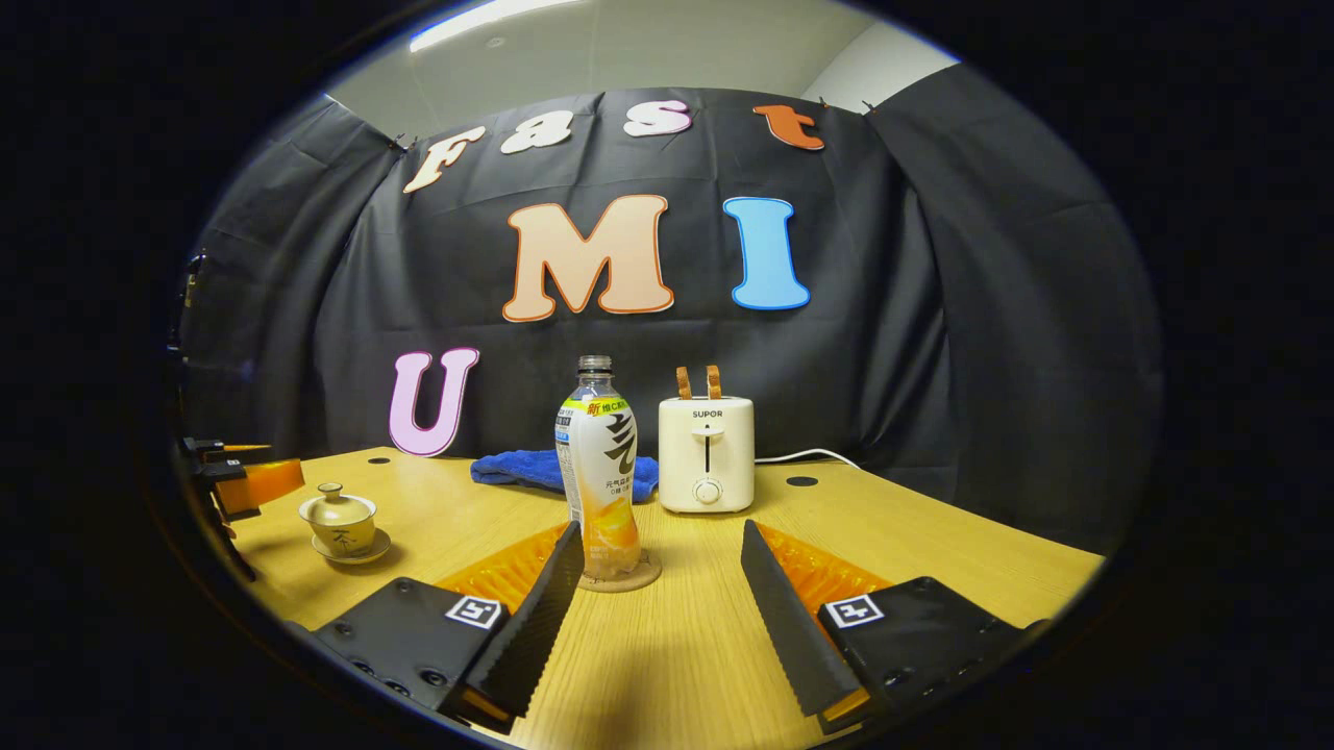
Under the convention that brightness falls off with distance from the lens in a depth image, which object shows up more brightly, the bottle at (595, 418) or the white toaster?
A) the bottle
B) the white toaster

A

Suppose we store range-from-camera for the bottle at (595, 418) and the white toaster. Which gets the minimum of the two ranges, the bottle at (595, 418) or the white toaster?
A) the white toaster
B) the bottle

B

